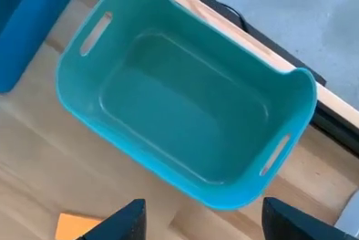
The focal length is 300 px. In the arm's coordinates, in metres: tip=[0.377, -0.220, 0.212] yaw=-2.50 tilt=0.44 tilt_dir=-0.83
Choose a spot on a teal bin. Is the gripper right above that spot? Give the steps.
Teal bin: pixel (183, 114)
Where the gripper would land: (198, 195)
Error right in the picture ≈ -0.015 m
Error up in the picture ≈ 0.086 m
Picture right, in the arm's axes = (cos(yaw), sin(yaw)) = (cos(-2.50), sin(-2.50)) = (-0.801, -0.598)
Picture up, in the arm's axes = (-sin(yaw), cos(yaw)) = (0.598, -0.801)
Move = error right × picture right + error up × picture up = -0.015 × (-0.801, -0.598) + 0.086 × (0.598, -0.801) = (0.063, -0.060) m
Target = tip + move = (0.377, -0.220) + (0.063, -0.060) = (0.440, -0.280) m
Length of the move = √(0.063² + (-0.060)²) = 0.087 m
Lined up (within 0.02 m)? 0.087 ≥ 0.02, so no
